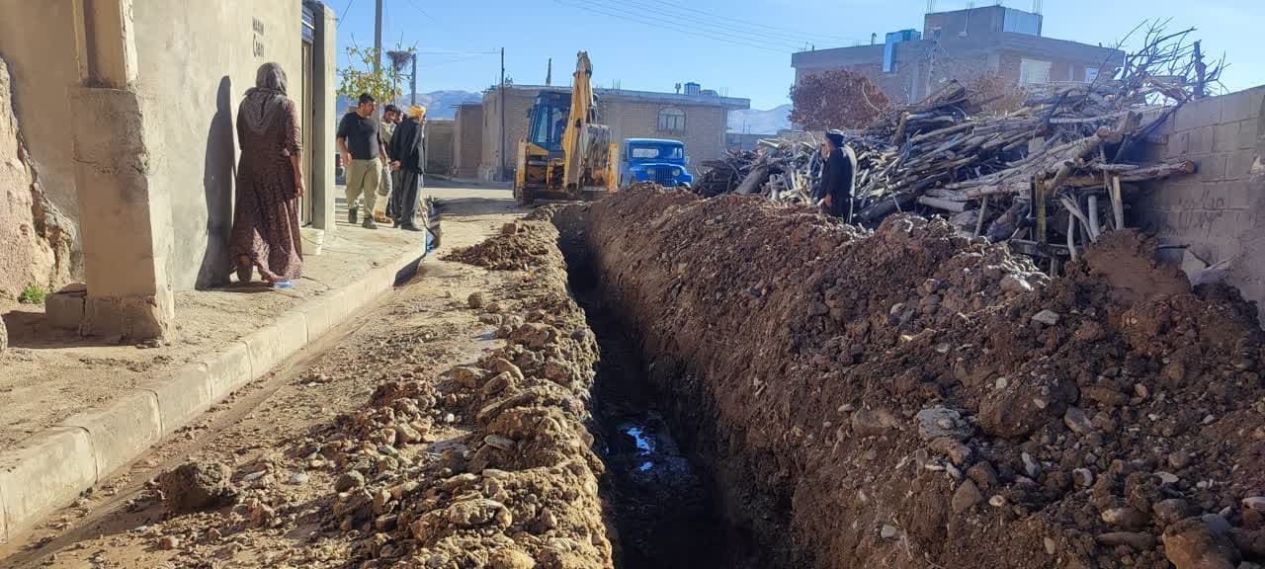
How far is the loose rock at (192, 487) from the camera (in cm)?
282.6
